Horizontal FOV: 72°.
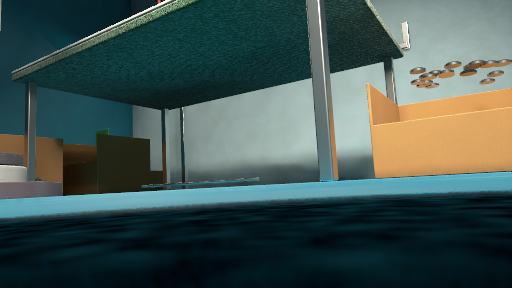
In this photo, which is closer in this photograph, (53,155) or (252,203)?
(252,203)

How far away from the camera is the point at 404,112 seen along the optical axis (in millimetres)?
1763

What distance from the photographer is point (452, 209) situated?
519 millimetres

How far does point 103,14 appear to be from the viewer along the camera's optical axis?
185.88 inches

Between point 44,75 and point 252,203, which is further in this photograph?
point 44,75

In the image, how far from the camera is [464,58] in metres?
2.783

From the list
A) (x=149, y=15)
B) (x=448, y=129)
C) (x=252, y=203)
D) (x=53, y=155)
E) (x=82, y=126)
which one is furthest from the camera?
(x=82, y=126)

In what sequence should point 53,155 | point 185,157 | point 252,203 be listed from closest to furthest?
point 252,203 → point 53,155 → point 185,157

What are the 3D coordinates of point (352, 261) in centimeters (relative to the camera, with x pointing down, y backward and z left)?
(7.4, -22.3, -6.1)

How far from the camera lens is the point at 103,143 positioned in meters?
2.694

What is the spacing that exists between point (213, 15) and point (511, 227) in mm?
1406

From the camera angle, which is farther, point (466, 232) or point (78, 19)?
point (78, 19)

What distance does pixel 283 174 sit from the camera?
3586 mm

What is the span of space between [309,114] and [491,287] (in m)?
3.362

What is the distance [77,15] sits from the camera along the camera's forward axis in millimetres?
4403

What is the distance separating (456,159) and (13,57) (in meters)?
4.231

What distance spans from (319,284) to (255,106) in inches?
144.97

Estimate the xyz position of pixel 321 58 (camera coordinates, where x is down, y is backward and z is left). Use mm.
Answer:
(-278, -1149, -213)

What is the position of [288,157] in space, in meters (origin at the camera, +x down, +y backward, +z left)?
(0.136, -3.568, -0.328)

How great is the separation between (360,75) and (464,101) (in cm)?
165.6

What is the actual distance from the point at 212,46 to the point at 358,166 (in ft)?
6.226

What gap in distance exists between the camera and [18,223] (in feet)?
2.362

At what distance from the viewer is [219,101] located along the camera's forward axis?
410.6 cm
